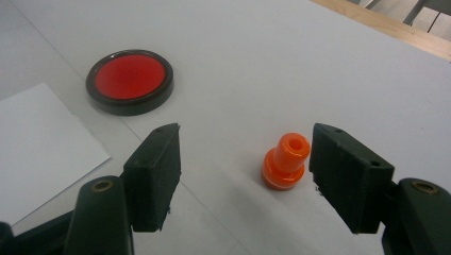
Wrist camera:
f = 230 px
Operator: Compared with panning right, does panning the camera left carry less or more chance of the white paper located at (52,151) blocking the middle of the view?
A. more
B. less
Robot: A
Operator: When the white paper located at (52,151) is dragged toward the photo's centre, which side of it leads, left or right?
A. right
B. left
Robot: A
